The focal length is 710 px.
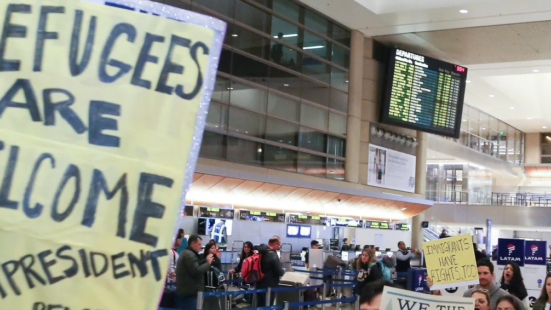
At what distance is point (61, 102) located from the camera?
1.62 meters

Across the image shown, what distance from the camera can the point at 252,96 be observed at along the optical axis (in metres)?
17.8

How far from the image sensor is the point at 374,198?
72.5 ft

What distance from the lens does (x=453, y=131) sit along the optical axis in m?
22.7

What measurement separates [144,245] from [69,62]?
1.54ft

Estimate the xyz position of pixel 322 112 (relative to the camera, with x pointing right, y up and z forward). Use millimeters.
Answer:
(1289, 1197, 20459)

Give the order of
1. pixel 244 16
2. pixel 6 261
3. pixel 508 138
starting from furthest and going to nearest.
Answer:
pixel 508 138
pixel 244 16
pixel 6 261

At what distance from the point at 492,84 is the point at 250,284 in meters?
20.7

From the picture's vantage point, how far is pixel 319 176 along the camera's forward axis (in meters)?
20.2

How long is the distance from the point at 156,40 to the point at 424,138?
77.7ft

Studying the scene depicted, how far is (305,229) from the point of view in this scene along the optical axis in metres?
25.8

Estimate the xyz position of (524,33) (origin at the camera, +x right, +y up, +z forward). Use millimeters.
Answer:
(6533, 3184, 19911)

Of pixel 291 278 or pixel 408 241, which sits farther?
pixel 408 241

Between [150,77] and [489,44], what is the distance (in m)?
20.8

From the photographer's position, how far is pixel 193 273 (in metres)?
10.1

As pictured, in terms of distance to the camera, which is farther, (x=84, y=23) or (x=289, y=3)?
(x=289, y=3)

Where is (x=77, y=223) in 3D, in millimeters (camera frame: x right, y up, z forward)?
(-450, -154, 1574)

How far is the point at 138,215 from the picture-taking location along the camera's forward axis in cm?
163

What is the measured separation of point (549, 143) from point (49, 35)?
45975 millimetres

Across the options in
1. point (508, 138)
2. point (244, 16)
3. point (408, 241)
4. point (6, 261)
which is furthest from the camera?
point (508, 138)

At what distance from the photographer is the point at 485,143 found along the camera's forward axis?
3700cm

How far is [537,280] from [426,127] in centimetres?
732

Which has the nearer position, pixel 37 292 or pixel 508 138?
pixel 37 292
